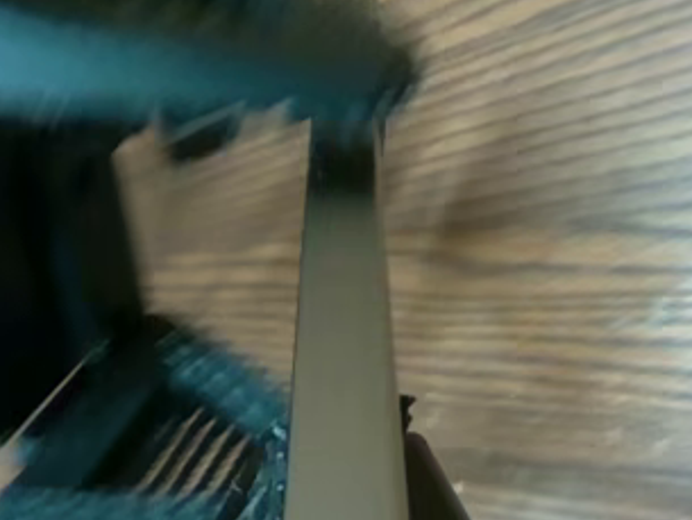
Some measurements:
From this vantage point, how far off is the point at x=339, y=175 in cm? 10.1 cm.
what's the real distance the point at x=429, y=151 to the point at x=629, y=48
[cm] 7.8 cm.
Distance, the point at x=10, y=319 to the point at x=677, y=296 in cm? 17.6 cm.
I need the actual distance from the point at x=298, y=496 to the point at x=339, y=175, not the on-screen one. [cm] 4.6 cm.
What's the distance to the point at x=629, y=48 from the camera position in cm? 23.7 cm.
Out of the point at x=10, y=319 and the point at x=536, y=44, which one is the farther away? The point at x=536, y=44.
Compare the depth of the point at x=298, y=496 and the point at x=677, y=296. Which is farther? The point at x=677, y=296.
